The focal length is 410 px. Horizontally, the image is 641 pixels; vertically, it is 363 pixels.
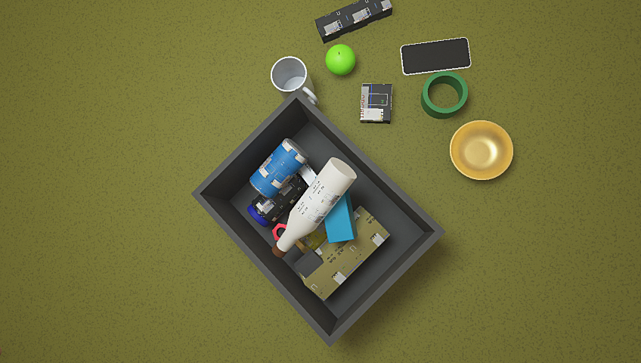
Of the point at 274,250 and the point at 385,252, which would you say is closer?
the point at 274,250

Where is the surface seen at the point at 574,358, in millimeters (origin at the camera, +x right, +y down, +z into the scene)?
(523, 364, 841)

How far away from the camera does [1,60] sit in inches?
44.31

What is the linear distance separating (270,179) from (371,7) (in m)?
0.482

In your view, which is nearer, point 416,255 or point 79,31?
point 416,255

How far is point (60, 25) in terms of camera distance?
1.116 m

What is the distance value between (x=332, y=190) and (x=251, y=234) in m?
0.247

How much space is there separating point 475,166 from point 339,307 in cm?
44.0

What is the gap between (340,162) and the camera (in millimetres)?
766

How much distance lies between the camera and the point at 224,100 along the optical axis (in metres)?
1.021

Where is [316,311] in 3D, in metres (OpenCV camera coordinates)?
(-0.008, 0.259, 0.811)

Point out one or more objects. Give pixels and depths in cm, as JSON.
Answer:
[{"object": "box", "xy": [352, 18], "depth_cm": 96.7}, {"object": "can", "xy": [279, 169], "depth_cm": 83.2}, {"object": "jar", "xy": [277, 204], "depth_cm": 89.9}, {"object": "mug", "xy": [292, 78], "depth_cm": 100.1}]

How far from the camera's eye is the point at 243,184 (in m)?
0.974

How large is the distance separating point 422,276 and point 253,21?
74.6 cm

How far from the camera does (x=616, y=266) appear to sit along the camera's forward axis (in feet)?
2.800

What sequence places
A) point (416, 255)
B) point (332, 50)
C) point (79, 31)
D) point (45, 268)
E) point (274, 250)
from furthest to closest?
point (79, 31) → point (45, 268) → point (332, 50) → point (274, 250) → point (416, 255)

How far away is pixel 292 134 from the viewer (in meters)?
0.969

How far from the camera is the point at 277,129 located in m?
0.869
